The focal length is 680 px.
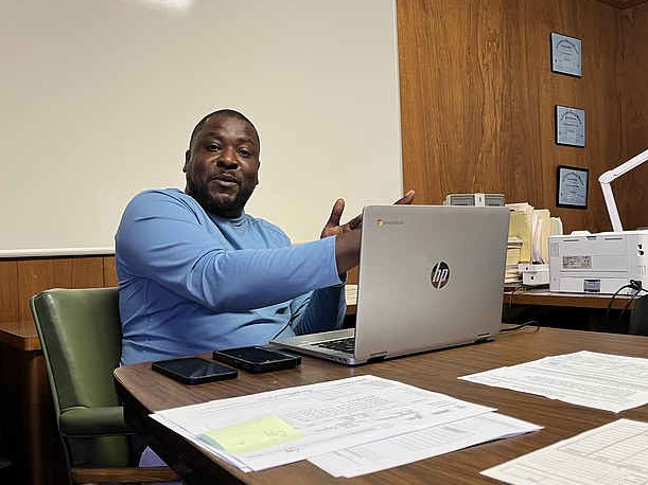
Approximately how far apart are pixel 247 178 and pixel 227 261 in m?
0.53

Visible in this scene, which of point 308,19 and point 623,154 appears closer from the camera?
point 308,19

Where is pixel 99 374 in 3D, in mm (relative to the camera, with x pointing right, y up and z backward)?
(-481, -283, -1456)

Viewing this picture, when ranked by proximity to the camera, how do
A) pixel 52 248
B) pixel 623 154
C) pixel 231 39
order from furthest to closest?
pixel 623 154 > pixel 231 39 > pixel 52 248

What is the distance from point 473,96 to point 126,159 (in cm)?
193

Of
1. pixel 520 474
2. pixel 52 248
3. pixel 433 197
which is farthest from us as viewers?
pixel 433 197

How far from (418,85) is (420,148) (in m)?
0.31

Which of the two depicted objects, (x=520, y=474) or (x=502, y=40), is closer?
(x=520, y=474)

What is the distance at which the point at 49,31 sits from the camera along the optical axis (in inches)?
86.5

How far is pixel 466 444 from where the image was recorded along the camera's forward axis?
2.20 ft

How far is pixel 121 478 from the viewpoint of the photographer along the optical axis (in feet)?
3.64

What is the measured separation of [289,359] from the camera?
1.10 metres

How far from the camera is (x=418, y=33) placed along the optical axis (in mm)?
3283

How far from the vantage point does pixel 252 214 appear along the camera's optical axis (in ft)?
8.57

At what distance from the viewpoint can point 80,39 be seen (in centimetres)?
226

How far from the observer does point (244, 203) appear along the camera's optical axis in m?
1.80

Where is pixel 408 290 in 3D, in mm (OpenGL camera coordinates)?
(144, -82, -1145)

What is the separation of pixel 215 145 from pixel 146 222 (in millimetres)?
408

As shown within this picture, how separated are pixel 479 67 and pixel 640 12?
1.44m

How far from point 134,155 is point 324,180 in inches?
32.8

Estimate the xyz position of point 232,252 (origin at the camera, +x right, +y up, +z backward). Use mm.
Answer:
(-171, -19, -1273)

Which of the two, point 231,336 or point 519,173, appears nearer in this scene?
point 231,336

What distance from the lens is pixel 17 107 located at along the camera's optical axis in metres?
2.12
